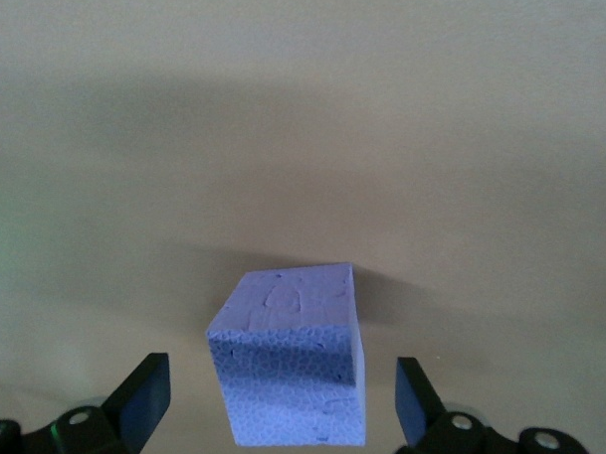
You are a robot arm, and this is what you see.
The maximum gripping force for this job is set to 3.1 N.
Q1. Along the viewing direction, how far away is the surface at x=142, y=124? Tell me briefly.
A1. About 192 millimetres.

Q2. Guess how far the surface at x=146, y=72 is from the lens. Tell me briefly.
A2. Looks like 180 millimetres.

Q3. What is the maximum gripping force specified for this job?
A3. 3.1 N

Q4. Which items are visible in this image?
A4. A foam-like block and two gripper fingers

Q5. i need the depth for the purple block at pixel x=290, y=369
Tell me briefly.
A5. Roughly 150 millimetres.

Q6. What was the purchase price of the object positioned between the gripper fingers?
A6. The price cannot be determined from the photograph.

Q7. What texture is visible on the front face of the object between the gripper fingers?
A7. A bumpy, cell-like texture

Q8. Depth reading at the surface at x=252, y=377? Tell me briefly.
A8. 154 millimetres.

